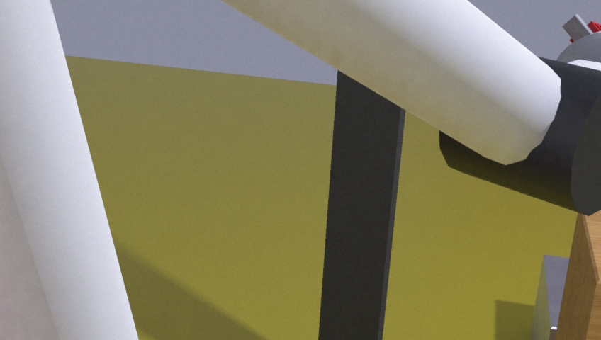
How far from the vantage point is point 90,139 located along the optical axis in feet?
12.167

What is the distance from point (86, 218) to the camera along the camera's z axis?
0.947 feet

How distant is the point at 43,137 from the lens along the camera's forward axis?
265 millimetres

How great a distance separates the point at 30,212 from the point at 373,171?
143.1 centimetres

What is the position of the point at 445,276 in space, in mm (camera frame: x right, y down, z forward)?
(450, 331, 2676)

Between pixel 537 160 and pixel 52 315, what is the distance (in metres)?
0.251

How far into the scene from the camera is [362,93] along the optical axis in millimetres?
1637

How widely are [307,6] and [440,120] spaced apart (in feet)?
0.361

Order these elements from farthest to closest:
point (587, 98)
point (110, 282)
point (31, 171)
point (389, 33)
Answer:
point (587, 98) → point (389, 33) → point (110, 282) → point (31, 171)

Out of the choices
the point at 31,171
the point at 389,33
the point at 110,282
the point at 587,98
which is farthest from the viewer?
the point at 587,98

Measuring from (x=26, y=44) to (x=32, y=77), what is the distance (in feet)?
0.033

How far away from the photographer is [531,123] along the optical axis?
41.3 centimetres

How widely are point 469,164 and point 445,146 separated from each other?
0.053ft

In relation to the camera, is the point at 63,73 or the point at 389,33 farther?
the point at 389,33

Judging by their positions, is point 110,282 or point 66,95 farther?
point 110,282

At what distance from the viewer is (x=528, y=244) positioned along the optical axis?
2942 mm

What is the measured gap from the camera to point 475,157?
458 millimetres

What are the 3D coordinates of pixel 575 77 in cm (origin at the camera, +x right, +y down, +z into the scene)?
(13.7, -4.6, 43.1)

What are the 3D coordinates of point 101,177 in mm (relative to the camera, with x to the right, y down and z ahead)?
(-762, 29, 3302)

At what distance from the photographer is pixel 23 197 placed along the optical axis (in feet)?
0.878

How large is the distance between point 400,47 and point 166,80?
4461 mm

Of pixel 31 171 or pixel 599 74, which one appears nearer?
pixel 31 171

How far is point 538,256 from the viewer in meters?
2.855
